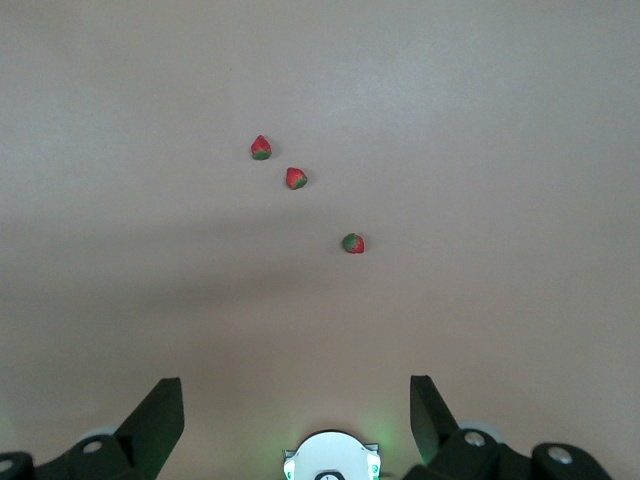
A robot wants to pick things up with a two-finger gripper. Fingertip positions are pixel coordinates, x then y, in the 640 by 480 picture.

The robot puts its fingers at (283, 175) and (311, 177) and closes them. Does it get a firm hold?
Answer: Yes

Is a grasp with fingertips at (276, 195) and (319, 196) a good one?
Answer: No

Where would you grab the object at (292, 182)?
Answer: [[296, 156], [298, 199]]

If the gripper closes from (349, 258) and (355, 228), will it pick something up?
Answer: Yes

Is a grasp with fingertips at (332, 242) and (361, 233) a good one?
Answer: No

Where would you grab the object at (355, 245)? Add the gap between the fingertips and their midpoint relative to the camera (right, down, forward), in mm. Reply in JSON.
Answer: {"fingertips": [[340, 247], [369, 240]], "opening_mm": 51, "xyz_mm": [55, 4, 660]}

